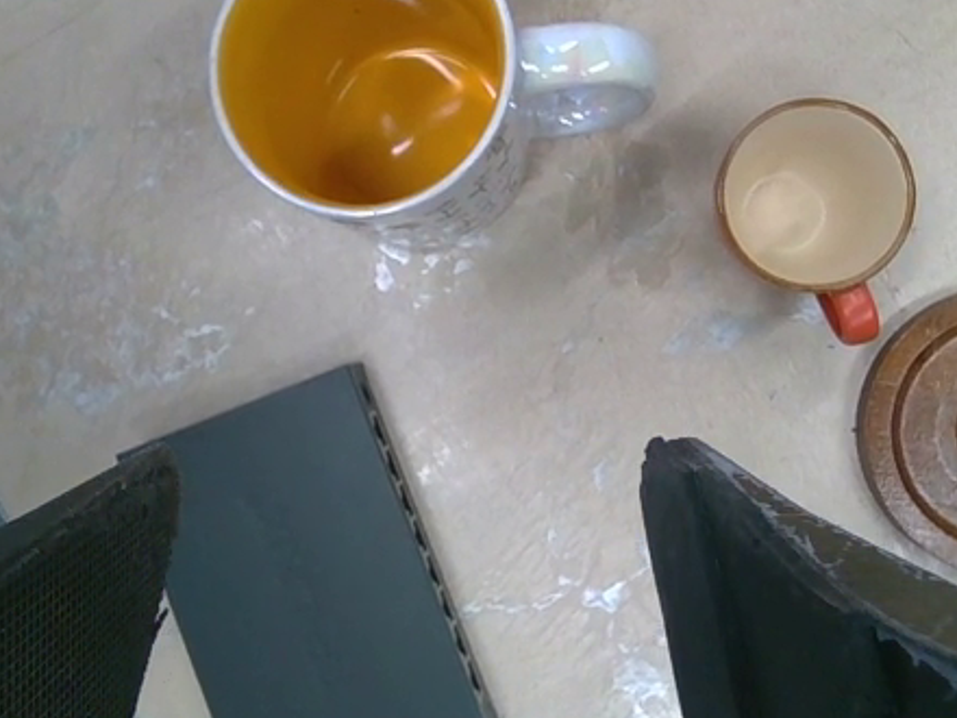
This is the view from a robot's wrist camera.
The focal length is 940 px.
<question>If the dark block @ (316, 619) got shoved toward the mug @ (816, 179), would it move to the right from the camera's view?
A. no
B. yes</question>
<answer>B</answer>
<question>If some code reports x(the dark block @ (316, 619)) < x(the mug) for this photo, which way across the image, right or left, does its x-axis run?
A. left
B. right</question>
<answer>B</answer>
